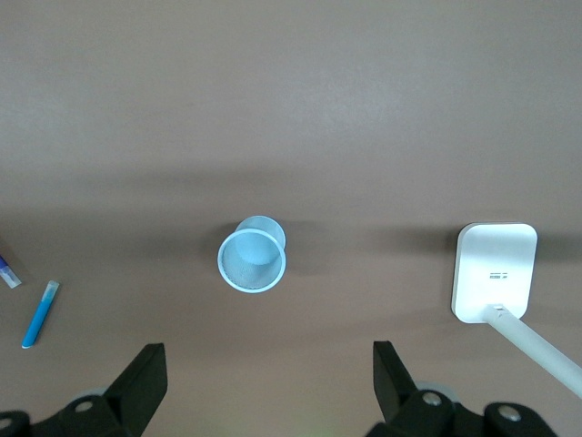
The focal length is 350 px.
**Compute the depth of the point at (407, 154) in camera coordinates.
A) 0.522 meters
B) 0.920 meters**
A

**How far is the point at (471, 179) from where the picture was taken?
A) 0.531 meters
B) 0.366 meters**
A

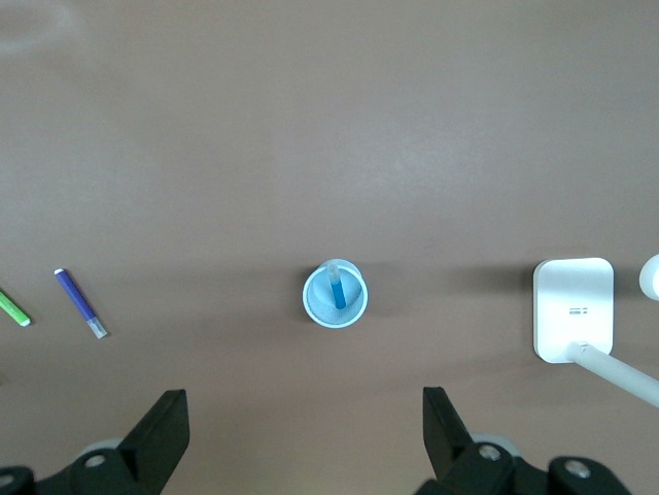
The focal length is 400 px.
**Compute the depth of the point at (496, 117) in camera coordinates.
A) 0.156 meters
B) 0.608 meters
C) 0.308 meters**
B

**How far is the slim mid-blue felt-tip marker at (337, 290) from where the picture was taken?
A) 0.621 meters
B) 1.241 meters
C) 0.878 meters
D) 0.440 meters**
A

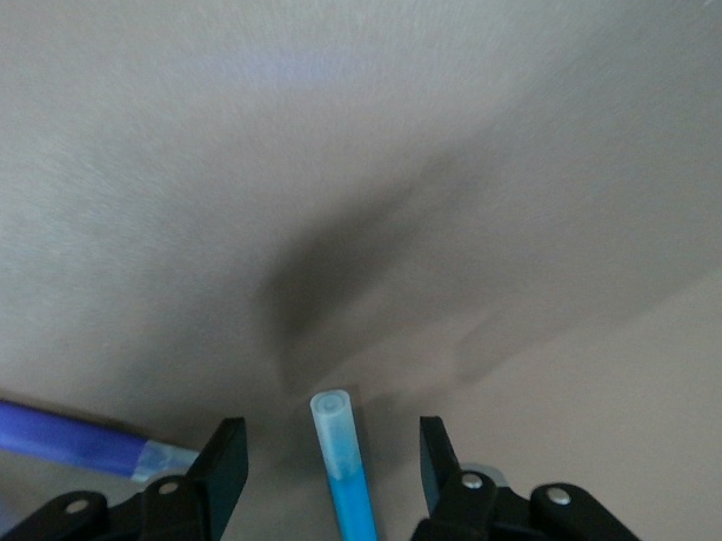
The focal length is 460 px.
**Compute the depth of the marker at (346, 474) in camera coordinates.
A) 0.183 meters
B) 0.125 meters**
A

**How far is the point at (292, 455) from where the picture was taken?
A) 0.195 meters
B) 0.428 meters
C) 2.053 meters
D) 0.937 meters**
A

